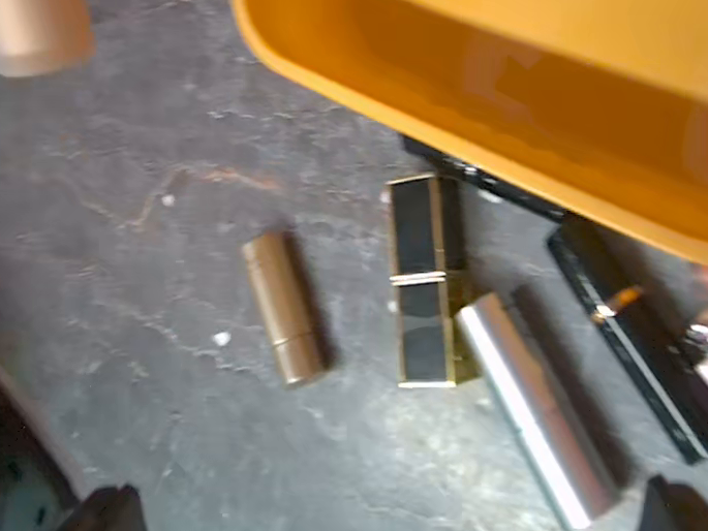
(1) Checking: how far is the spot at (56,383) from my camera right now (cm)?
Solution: 44.0 cm.
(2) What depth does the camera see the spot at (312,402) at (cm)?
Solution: 32.8 cm.
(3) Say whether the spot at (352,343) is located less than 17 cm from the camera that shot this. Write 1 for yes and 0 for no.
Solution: 0
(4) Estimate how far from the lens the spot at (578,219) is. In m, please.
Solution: 0.241 m.
